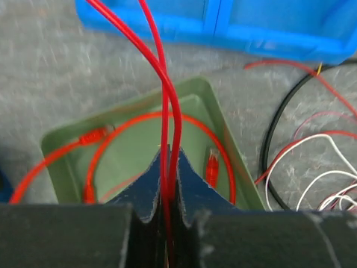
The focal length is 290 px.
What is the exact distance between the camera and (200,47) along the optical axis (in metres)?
0.368

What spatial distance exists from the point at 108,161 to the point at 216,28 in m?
0.191

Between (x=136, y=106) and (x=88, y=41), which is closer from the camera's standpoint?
(x=136, y=106)

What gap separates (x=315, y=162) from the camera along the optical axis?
34.7 cm

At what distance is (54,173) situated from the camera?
292 millimetres

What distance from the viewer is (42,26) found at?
0.368 metres

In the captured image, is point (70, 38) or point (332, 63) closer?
point (332, 63)

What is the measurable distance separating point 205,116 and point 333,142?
6.01 inches

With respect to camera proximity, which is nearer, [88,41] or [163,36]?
[163,36]

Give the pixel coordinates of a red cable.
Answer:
(165, 87)

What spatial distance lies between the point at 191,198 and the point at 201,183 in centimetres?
1.2

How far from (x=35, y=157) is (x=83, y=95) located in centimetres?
9.2

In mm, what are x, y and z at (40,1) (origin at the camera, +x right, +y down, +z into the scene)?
(-183, -176, 374)

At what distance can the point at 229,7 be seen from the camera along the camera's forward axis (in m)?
0.287

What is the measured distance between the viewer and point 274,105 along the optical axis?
1.171 ft

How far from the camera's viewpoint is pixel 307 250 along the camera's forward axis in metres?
0.031

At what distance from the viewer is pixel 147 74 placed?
14.20 inches

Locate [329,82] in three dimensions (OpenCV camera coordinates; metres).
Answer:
(0.189, -0.065, 0.363)
